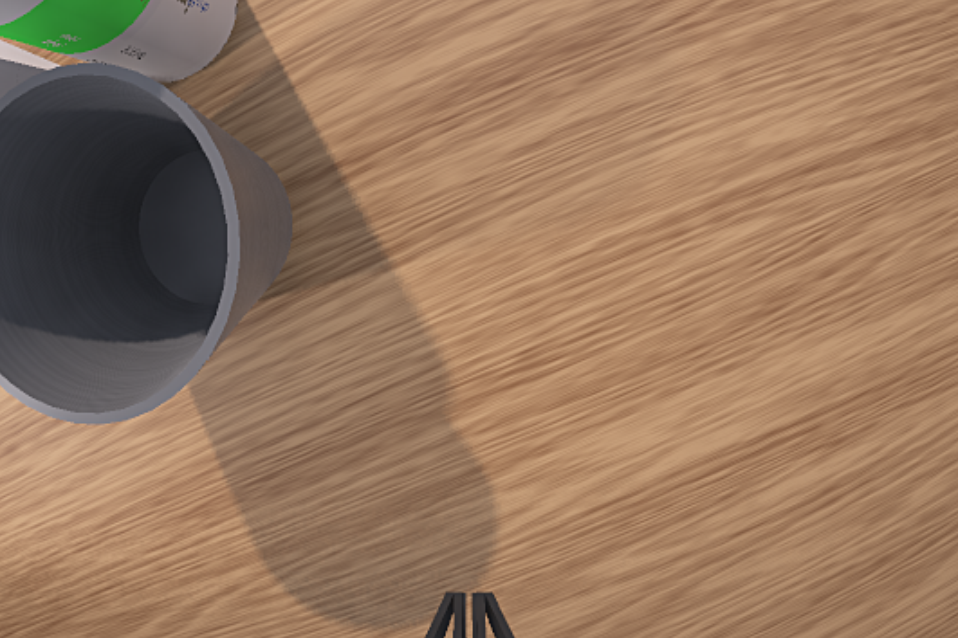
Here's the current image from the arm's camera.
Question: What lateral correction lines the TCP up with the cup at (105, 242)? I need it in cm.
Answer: 12.7 cm left

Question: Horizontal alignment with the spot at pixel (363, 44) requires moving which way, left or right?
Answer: left

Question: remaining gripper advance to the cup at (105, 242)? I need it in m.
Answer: 0.130 m

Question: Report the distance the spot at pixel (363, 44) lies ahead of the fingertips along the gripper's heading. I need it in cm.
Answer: 17.1 cm

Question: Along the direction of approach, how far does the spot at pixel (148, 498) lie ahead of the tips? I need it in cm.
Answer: 12.6 cm

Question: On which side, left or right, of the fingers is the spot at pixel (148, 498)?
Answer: left

